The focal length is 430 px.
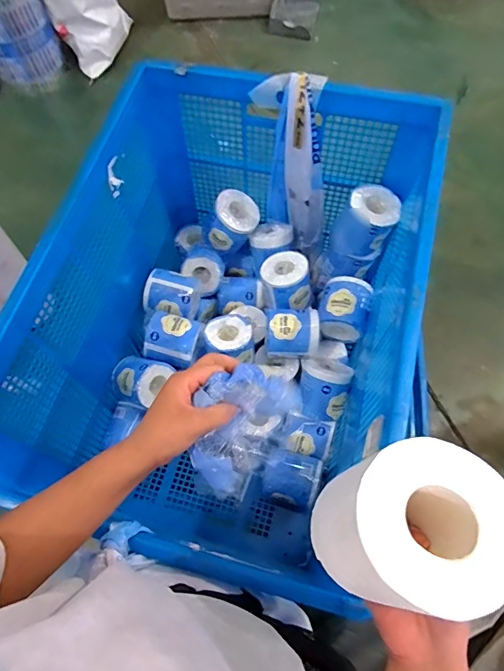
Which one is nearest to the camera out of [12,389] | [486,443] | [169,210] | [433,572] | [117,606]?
[433,572]

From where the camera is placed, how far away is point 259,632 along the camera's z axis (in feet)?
1.136

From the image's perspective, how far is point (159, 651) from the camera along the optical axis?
245mm

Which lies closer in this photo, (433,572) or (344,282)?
(433,572)

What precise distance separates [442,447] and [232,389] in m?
0.189

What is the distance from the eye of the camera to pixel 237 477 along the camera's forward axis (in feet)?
3.076

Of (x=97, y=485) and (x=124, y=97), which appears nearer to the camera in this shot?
(x=97, y=485)

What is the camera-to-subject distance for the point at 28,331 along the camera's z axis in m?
0.629

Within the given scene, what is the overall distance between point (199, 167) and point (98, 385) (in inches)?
21.40

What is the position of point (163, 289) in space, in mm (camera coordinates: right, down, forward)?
(-199, -100, 966)

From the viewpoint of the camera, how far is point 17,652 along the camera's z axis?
0.212 meters

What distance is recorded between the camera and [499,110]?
2371 mm

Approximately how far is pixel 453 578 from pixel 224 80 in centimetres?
87.5

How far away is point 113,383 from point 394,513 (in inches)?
31.00

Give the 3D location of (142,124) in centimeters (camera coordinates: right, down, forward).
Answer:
(-20.6, -38.8, 83.5)

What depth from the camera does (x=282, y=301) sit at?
977mm

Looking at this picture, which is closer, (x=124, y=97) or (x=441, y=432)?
(x=124, y=97)

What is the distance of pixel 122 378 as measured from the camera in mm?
899

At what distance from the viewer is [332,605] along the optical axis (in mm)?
424

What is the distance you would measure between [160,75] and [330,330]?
58.8 centimetres

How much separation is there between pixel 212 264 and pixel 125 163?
0.299 meters

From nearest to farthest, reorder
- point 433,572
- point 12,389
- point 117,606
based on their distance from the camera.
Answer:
point 433,572 < point 117,606 < point 12,389

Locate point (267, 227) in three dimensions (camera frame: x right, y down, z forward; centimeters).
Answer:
(3.5, -24.8, 104.2)
